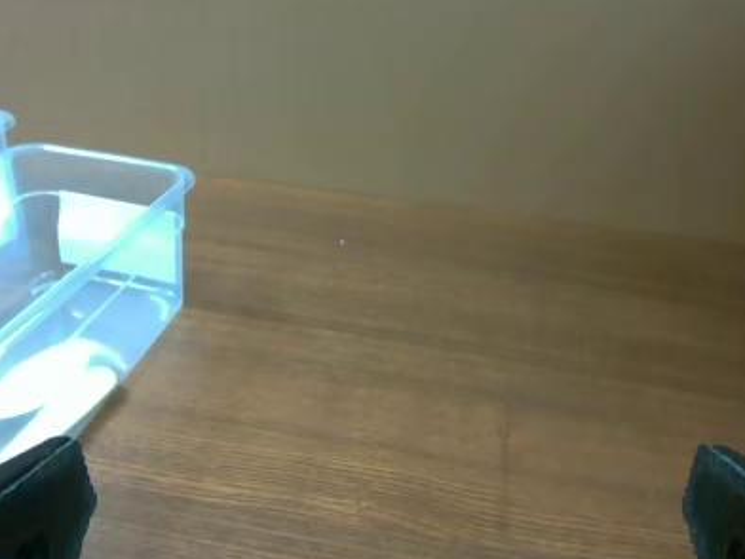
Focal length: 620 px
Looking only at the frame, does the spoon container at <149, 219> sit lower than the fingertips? No.
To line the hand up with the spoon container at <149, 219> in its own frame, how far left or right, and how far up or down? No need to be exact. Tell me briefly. The gripper should go 13 cm left and 6 cm down.
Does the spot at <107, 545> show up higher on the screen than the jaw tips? No.
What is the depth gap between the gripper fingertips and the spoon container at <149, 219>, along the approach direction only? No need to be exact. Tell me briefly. Around 25 cm to go.
